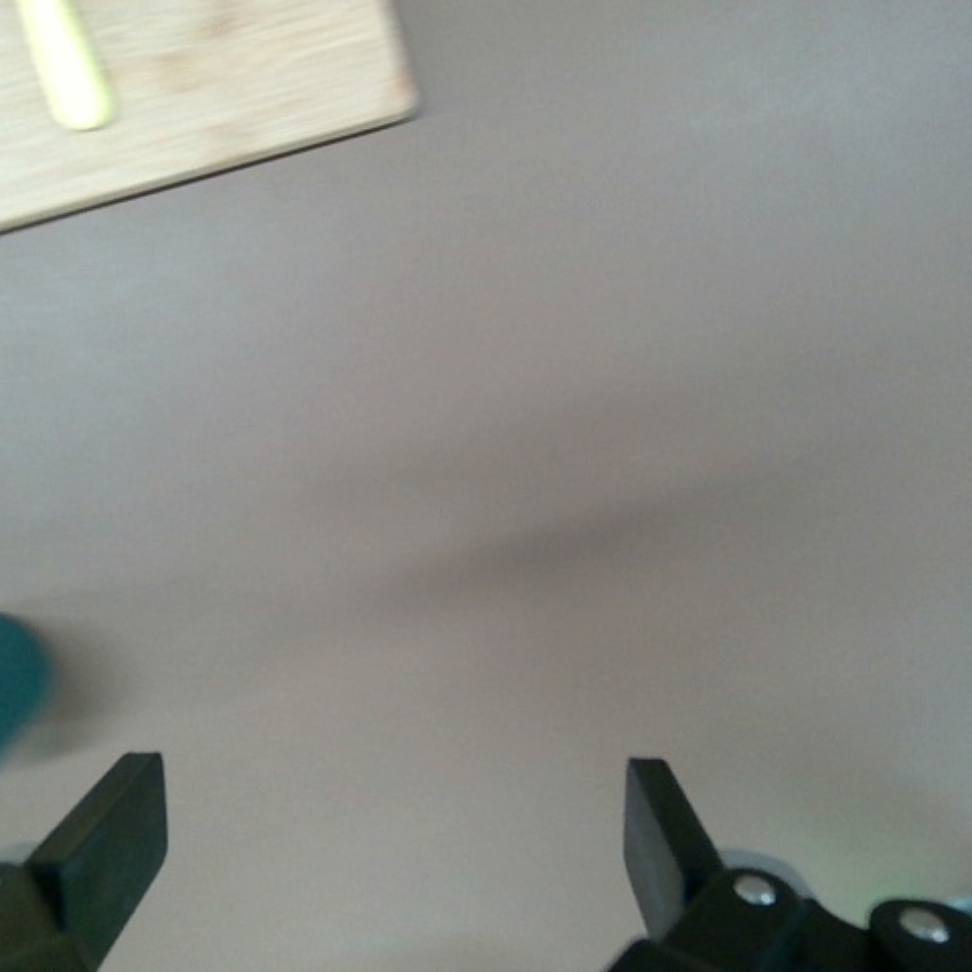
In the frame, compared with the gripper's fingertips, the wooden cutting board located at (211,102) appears higher.
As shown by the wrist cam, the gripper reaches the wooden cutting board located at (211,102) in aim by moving up.
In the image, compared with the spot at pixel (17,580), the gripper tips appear lower.
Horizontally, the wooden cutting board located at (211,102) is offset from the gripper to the left.
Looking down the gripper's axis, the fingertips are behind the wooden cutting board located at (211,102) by 266mm.
